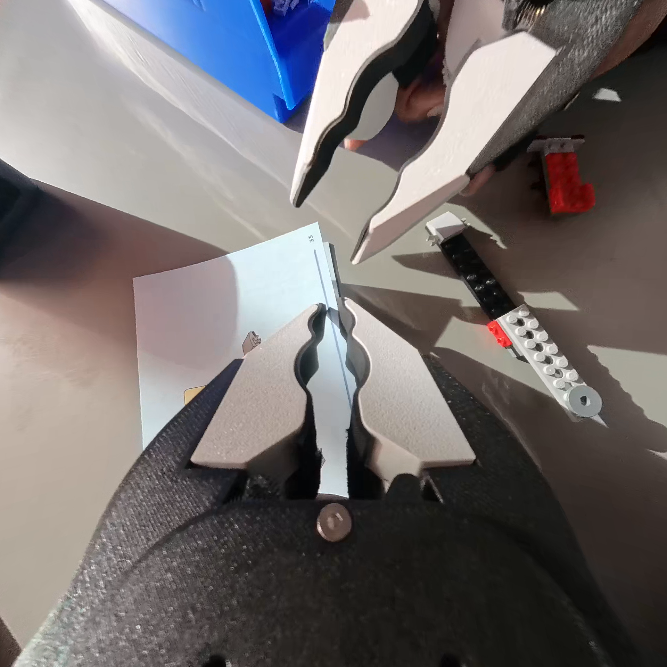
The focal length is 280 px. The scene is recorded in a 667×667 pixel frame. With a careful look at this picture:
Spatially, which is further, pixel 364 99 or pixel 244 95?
pixel 244 95

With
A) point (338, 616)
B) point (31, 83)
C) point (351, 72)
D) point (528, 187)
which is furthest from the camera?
point (31, 83)

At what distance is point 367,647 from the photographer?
3.8cm

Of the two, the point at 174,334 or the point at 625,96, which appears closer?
the point at 174,334

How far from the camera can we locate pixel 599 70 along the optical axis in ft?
0.428

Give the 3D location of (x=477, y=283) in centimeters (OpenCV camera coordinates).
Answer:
(8.6, -3.0, 16.8)

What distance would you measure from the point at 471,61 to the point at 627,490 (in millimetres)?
218

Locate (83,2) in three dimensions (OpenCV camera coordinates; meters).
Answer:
(-0.196, -0.260, 0.220)

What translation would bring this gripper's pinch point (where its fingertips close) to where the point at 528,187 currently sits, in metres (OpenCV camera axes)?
(0.128, -0.080, 0.032)

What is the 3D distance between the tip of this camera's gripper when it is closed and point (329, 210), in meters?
0.073

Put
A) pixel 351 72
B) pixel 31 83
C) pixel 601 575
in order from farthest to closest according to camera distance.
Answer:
pixel 31 83
pixel 601 575
pixel 351 72

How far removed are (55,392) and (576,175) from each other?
13.41 inches

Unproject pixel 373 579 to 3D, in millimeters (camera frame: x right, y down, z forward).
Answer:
(6, 38, 44)

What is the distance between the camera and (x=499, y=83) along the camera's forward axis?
0.100m

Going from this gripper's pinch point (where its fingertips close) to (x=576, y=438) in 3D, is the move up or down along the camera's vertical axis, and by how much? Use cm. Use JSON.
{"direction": "down", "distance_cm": 7.5}

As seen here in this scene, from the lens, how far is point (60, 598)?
14.6 centimetres

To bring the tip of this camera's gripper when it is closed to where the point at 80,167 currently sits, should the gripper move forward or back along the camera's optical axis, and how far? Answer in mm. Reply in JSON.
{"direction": "forward", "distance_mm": 41}

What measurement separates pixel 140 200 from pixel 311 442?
0.194 meters

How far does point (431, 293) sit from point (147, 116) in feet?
0.773

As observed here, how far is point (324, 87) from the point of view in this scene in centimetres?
12.5

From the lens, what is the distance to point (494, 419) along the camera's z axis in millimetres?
74

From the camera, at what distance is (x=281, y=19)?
208mm

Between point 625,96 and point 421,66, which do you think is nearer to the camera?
point 421,66

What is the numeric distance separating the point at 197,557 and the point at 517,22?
177mm

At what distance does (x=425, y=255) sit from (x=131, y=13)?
10.91 inches

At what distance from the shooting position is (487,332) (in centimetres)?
16.8

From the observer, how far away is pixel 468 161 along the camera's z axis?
110 mm
